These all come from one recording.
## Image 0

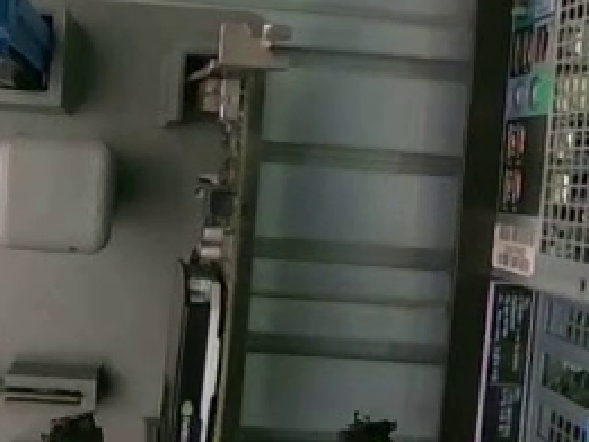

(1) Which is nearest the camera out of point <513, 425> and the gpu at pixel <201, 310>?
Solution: gpu at pixel <201, 310>
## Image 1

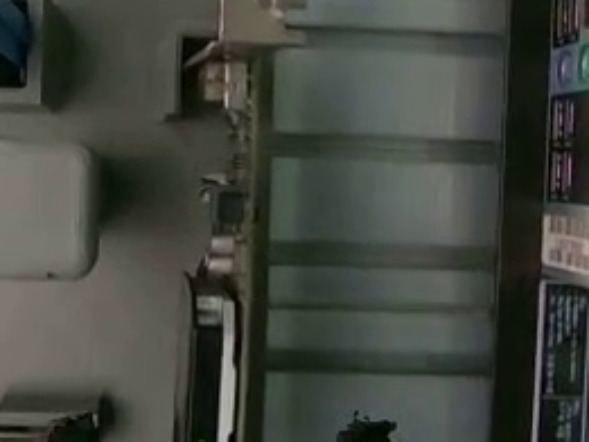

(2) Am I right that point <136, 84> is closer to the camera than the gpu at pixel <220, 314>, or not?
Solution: no
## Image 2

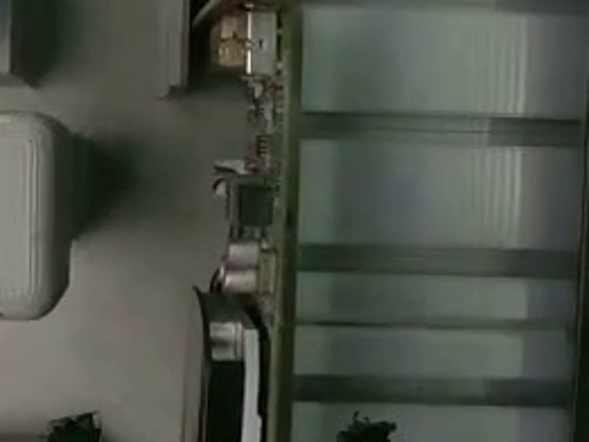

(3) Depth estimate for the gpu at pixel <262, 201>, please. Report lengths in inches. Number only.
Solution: 8
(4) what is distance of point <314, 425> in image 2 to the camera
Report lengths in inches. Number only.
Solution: 11
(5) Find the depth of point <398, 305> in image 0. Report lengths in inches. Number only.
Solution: 15
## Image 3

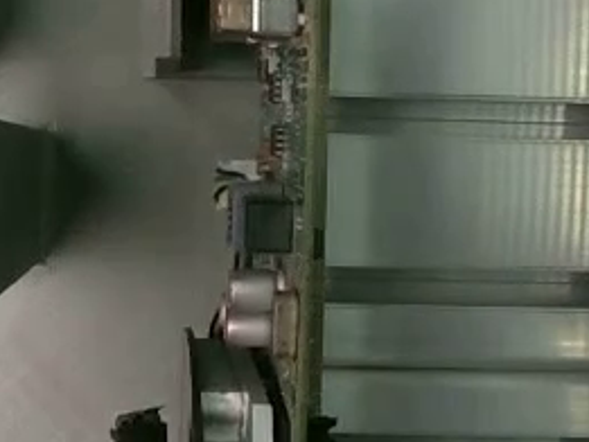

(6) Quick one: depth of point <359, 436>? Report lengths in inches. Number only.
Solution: 9
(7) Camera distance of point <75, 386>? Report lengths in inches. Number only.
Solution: 8
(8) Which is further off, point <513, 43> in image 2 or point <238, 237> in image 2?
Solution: point <513, 43> in image 2
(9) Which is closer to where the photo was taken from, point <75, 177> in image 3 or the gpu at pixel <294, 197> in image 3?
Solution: gpu at pixel <294, 197> in image 3
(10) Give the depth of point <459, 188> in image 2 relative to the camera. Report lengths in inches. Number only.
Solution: 11
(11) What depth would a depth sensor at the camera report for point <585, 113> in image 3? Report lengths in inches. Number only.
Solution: 9
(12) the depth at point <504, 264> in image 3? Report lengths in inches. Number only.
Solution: 9
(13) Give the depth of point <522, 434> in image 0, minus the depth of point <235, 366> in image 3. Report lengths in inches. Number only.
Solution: 9
